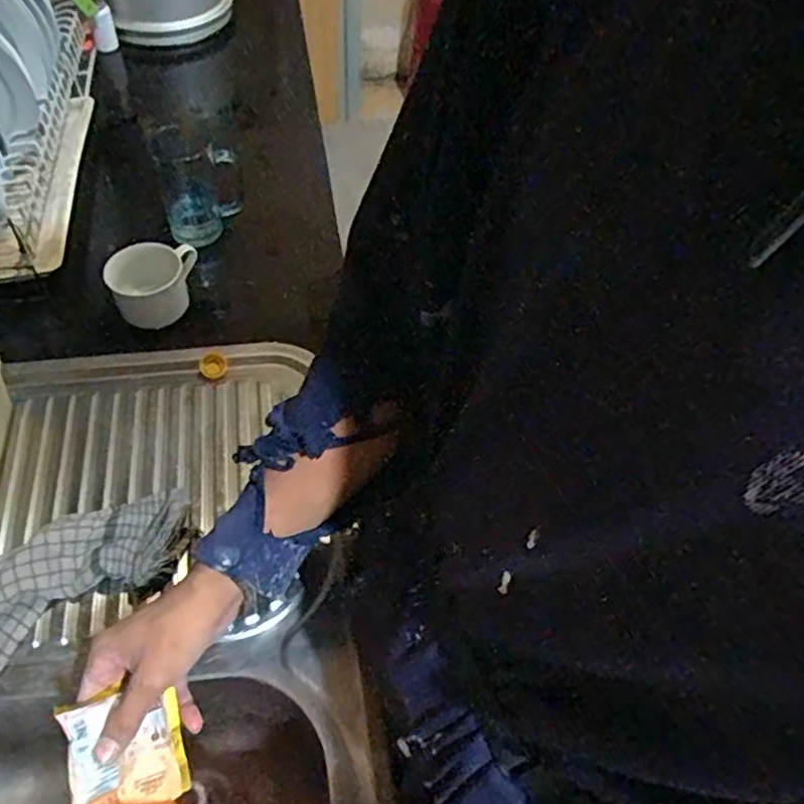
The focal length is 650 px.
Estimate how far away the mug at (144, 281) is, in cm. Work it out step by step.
Opposite edges: (103, 269), (193, 269)
Actual span ≈ 10.4 cm
Apparent span = 193 - 103 = 90 px
Depth = focal length · actual span / apparent span = 650 · 10.4 / 90 = 75.1 cm
